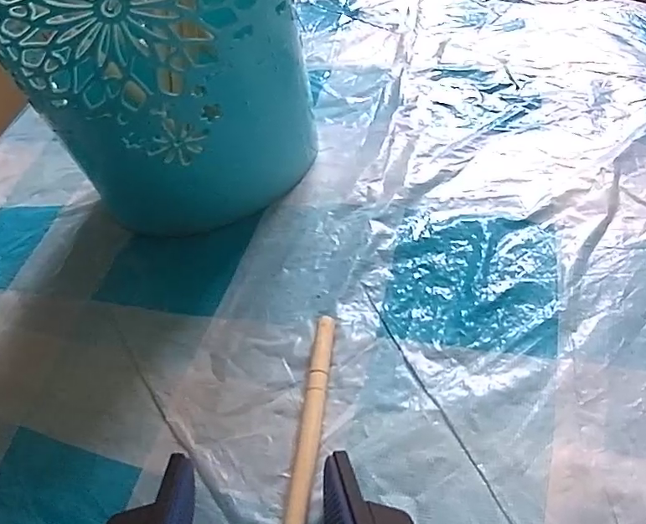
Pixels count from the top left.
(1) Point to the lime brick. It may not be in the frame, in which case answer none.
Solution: none
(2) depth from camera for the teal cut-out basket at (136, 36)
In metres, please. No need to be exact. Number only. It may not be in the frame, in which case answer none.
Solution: 0.14
